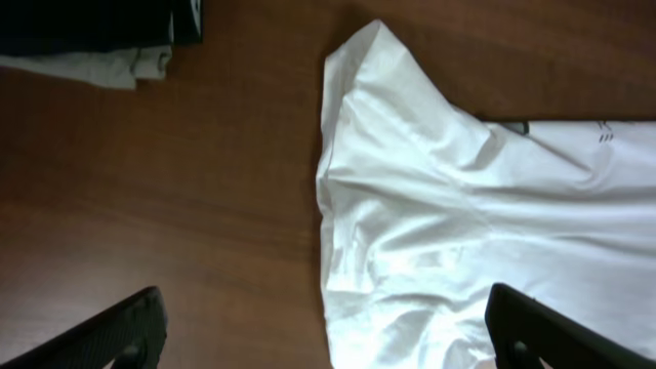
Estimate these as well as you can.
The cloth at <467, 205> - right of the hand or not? yes
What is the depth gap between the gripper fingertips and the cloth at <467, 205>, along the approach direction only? 250 mm
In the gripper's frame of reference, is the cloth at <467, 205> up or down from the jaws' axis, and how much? 110 mm down
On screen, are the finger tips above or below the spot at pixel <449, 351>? above
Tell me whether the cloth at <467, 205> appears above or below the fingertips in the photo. above
